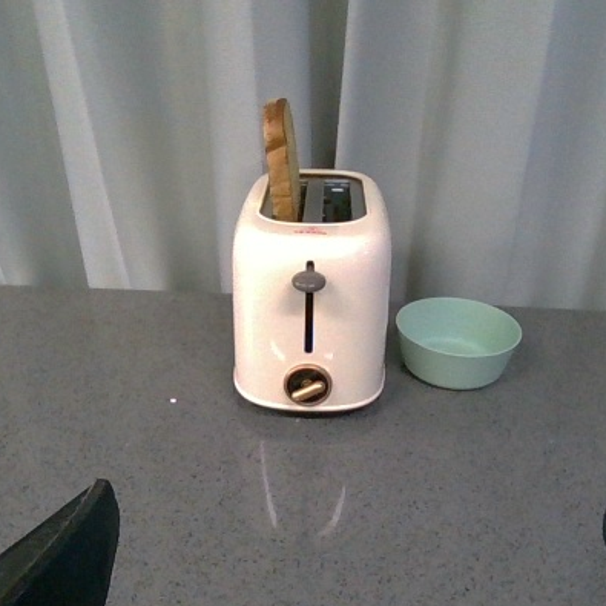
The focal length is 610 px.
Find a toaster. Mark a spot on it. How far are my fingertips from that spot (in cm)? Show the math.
Where the fingertips would meet: pixel (355, 505), depth: about 10.2 cm
Toaster: pixel (310, 284), depth: about 43.5 cm
Ahead = object depth - fingertip depth = 43.5 - 10.2 = 33.3 cm
Right of the fingertips: about -0.3 cm
Down from the fingertips: about -8.7 cm
Straight-line distance = sqrt(ahead^2 + right^2 + down^2) = sqrt(33.3^2 + (-0.3)^2 + (-8.7)^2) = 34.4 cm
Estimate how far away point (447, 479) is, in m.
0.47
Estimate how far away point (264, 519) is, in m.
0.43
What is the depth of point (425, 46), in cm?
60.6
